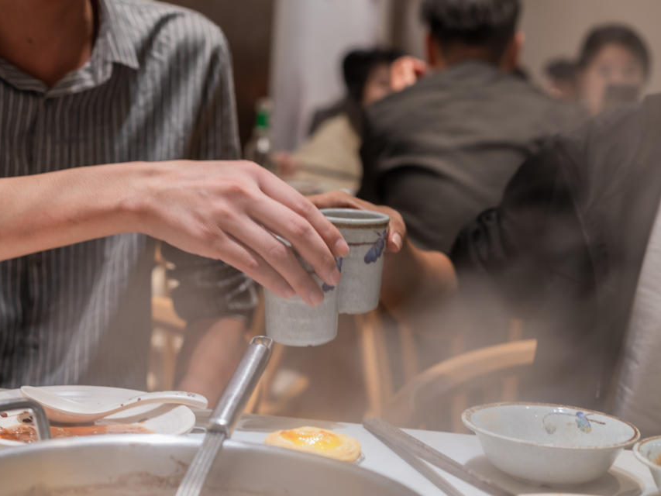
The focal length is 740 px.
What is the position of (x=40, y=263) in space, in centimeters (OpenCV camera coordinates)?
(-48, 3, 124)

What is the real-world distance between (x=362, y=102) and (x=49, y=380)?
276 centimetres

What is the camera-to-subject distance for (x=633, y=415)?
1.12m

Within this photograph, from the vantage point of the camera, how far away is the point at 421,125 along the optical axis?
82.1 inches

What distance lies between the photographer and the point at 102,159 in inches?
50.6

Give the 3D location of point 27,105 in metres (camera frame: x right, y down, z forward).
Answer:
(-0.49, -0.23, 1.20)

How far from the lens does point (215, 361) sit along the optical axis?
51.2 inches

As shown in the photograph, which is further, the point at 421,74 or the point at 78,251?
the point at 421,74

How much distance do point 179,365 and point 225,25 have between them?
2.17 meters

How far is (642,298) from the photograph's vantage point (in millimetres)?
1123

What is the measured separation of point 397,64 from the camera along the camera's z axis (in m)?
2.36

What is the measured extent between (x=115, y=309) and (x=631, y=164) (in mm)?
904

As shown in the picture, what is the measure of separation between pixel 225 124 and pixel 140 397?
2.38ft

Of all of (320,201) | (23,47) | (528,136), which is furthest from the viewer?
(528,136)

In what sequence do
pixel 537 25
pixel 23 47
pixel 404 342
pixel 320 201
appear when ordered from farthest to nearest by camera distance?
1. pixel 537 25
2. pixel 404 342
3. pixel 23 47
4. pixel 320 201

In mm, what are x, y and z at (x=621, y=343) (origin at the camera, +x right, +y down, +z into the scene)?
(458, 150, 1170)

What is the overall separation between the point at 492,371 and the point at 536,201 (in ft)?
1.02

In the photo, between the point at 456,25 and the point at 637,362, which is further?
the point at 456,25

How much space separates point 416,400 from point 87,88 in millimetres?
762

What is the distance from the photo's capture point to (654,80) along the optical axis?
12.1ft

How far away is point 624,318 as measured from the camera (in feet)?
3.82

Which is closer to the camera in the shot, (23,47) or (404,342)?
(23,47)

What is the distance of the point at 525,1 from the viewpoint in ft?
15.6
